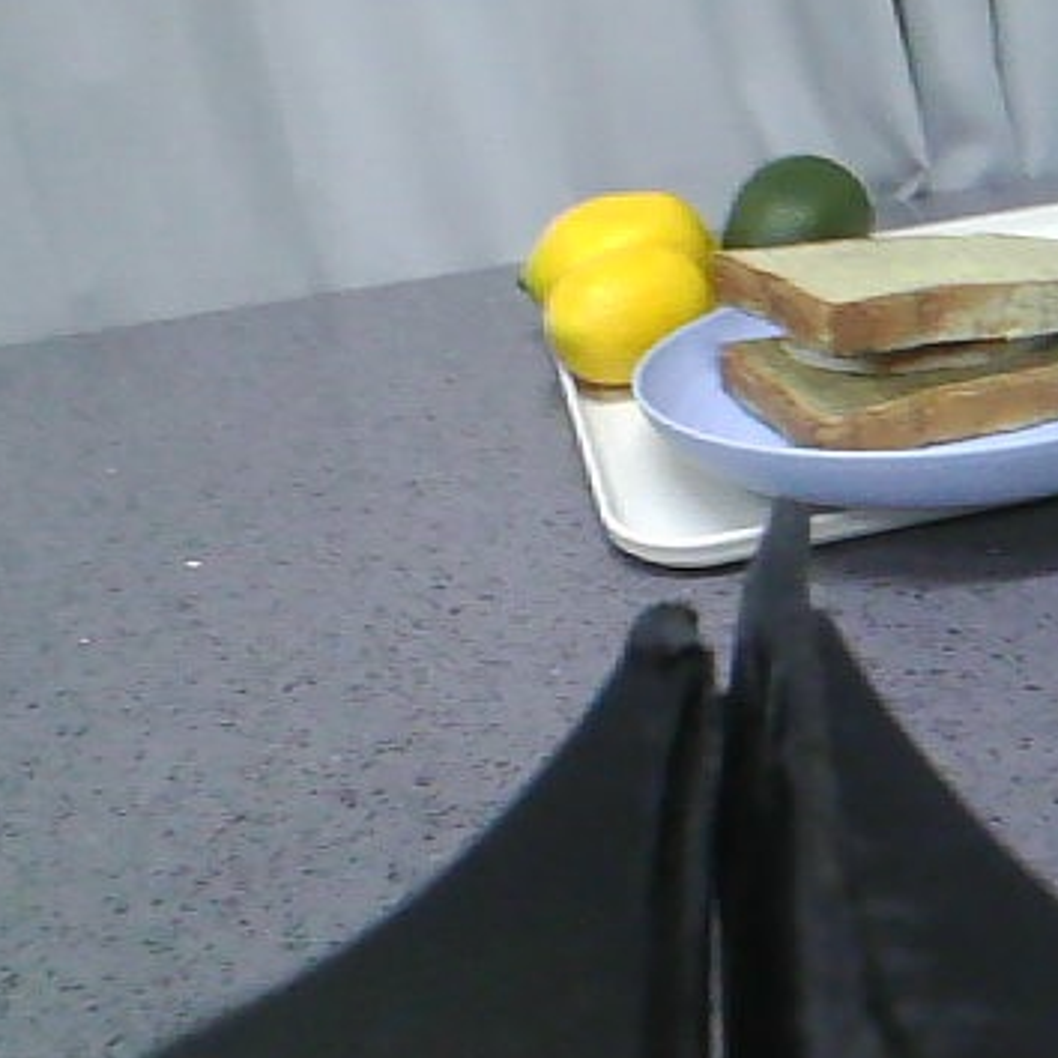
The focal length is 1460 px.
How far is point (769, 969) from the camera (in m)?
0.080
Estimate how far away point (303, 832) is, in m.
0.383
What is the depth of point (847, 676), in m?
0.100
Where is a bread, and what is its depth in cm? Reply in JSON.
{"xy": [817, 407], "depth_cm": 49.8}
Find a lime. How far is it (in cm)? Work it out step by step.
Pixel: (802, 198)
Edge pixels: (732, 207), (865, 191)
Span in the image = √((865 − 732)² + (207 − 191)²) = 134 px
Actual span ≈ 6.2 cm
Distance = focal length × actual span ÷ span in the image = 1460 × 6.2 ÷ 134 = 67.6 cm
